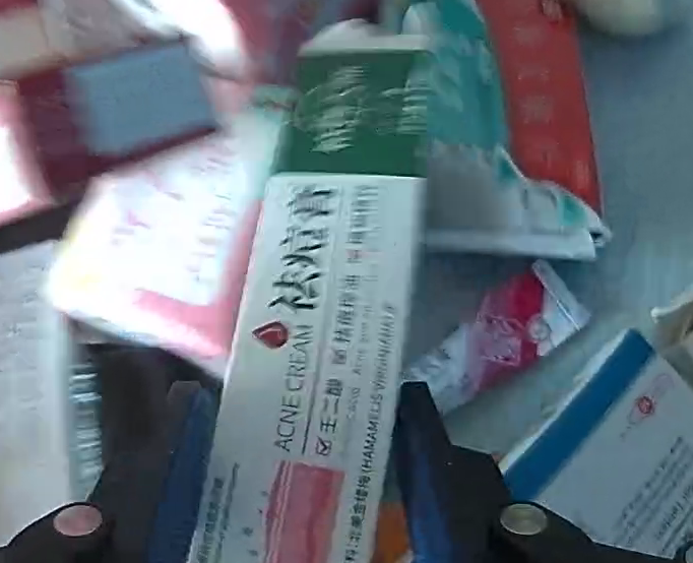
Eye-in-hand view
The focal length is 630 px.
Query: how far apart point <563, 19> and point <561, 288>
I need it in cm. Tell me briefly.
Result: Somewhere around 9.9 centimeters.
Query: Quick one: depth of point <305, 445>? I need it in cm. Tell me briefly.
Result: It's roughly 10.7 centimeters from the lens.
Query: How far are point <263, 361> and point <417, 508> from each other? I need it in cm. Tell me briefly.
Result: I'd say 3.9 centimeters.
